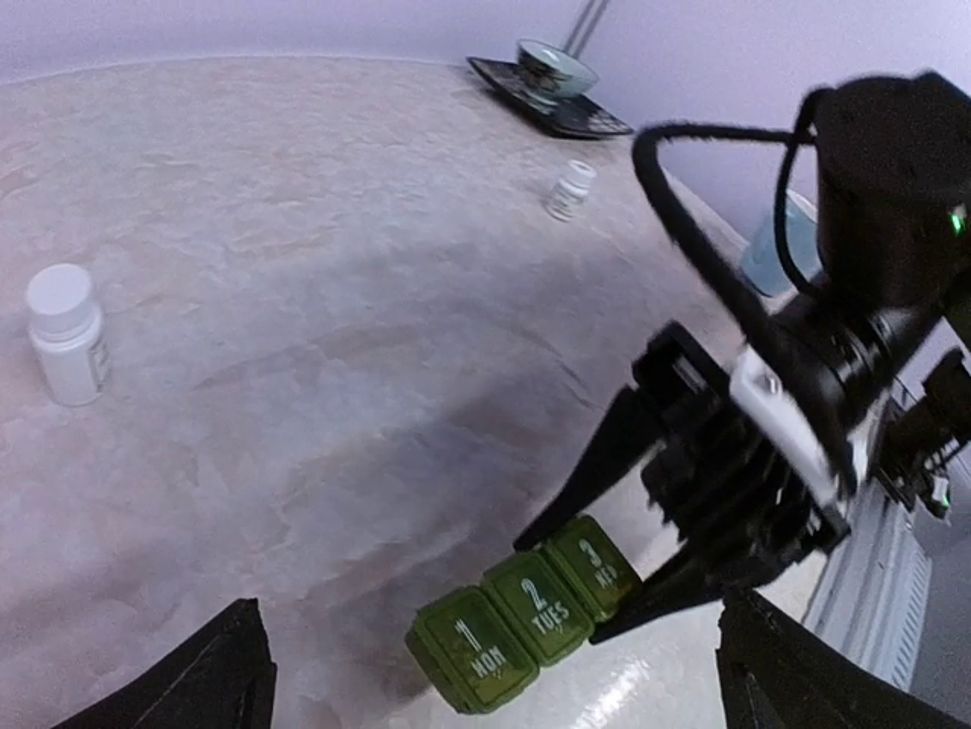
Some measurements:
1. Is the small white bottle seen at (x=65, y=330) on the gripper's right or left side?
left
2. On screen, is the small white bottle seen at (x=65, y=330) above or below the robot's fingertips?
Above
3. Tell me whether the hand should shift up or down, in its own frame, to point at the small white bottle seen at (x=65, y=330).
Up
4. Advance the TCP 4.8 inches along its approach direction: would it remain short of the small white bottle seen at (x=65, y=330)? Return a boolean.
False
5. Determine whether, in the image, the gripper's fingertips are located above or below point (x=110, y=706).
Above
